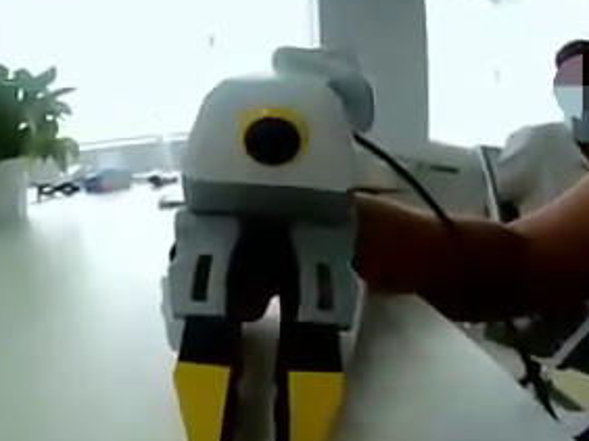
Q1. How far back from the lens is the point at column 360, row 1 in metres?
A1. 2.306

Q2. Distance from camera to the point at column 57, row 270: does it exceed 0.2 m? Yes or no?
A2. yes

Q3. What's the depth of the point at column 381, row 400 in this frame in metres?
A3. 0.203

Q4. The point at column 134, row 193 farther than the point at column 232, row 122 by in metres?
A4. 0.850

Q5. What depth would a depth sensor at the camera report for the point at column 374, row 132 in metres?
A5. 2.434

